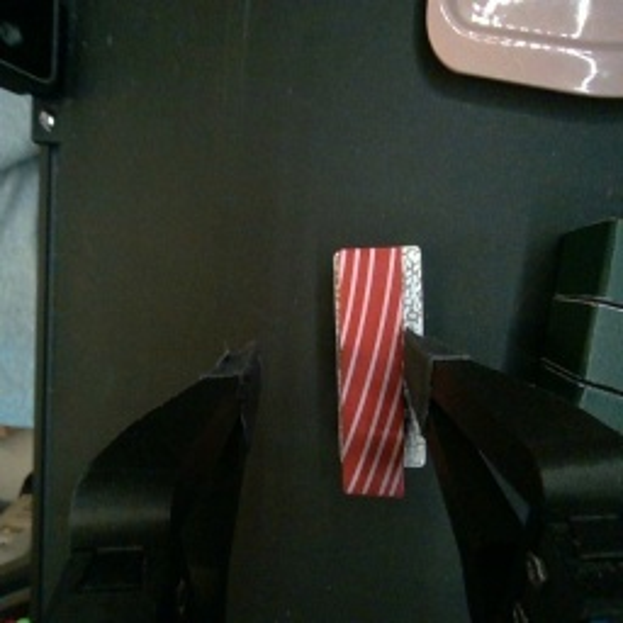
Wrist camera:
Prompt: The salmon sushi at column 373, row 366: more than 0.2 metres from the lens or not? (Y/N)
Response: N

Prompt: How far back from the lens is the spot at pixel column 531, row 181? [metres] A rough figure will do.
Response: ~0.16 metres

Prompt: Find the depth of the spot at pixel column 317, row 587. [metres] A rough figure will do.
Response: ~0.18 metres

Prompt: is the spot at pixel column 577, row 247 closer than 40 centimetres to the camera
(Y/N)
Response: Y

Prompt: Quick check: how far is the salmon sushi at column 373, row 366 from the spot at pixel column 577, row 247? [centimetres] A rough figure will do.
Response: ~9 centimetres

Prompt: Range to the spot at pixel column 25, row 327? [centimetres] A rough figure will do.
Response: ~20 centimetres

